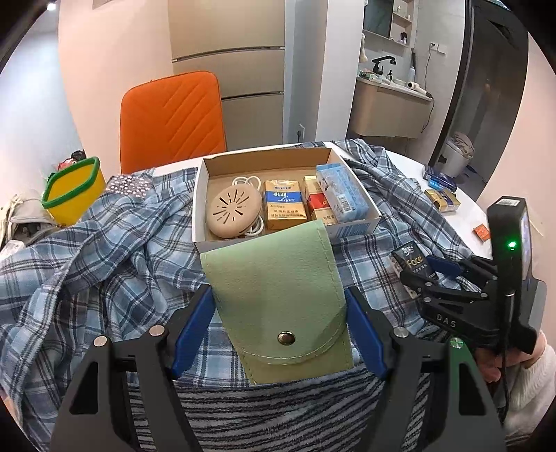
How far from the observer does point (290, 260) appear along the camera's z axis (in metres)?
0.102

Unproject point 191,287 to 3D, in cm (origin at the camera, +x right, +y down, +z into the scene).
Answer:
(-9.3, 6.0, 21.2)

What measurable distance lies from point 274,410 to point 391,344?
0.123 m

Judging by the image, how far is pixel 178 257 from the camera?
0.258 meters

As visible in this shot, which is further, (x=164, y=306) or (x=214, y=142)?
(x=214, y=142)

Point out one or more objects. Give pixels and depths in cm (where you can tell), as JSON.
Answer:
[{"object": "blue tissue pack", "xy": [342, 193], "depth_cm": 25.5}, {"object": "open cardboard box", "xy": [351, 176]}, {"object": "blue plaid shirt", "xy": [104, 257], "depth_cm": 20.1}, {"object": "striped grey towel", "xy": [278, 414], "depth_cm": 12.0}, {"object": "beige round case", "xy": [233, 210], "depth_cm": 27.3}, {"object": "green felt pouch", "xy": [278, 296], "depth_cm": 10.3}]

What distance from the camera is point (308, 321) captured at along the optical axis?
0.101 metres

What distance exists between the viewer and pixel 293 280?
0.102 metres

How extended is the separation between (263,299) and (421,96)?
1855 millimetres

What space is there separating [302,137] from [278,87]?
22.23 inches

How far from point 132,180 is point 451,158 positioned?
8.466 ft

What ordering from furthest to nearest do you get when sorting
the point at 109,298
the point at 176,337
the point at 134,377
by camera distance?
the point at 109,298 → the point at 134,377 → the point at 176,337

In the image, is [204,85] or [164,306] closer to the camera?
[164,306]

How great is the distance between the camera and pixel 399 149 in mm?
1876

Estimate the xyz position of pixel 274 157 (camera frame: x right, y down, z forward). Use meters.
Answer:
(-0.005, -0.133, 0.366)

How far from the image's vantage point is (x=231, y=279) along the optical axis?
10.4 centimetres

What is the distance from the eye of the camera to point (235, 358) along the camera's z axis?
0.601 feet

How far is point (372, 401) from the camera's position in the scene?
0.430 ft
